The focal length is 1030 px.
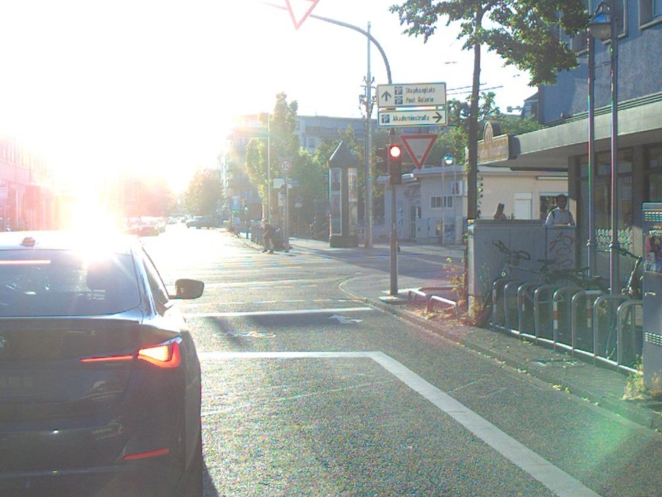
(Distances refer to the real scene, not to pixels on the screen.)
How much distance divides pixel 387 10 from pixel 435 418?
935 centimetres

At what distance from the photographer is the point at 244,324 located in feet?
52.6

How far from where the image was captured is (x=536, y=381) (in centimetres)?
1025

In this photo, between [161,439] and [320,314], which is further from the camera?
[320,314]

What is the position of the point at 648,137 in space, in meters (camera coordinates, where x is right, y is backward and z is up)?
(5.74, -18.40, 1.90)

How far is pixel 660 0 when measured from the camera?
65.2ft

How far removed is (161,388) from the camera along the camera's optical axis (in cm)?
473

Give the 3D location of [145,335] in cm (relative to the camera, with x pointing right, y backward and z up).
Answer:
(-85, -476, -38)

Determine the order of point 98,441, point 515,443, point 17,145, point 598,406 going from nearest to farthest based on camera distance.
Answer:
point 98,441 < point 515,443 < point 598,406 < point 17,145

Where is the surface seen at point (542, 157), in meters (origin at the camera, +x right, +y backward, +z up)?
(5.07, -24.42, 2.09)

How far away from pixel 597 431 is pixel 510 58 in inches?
365

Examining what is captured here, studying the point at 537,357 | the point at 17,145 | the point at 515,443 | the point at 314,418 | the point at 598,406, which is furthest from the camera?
the point at 17,145

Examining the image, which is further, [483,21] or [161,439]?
[483,21]

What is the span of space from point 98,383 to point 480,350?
892 cm

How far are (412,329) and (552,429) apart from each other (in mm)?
7482

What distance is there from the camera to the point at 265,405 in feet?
28.9

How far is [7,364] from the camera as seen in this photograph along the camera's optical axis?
15.1 feet

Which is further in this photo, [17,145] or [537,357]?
[17,145]

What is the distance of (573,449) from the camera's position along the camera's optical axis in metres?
7.03

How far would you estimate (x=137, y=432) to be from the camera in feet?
15.1

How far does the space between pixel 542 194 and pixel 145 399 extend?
56.3 meters

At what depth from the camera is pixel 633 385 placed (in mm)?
9085

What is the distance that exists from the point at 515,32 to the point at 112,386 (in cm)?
1333
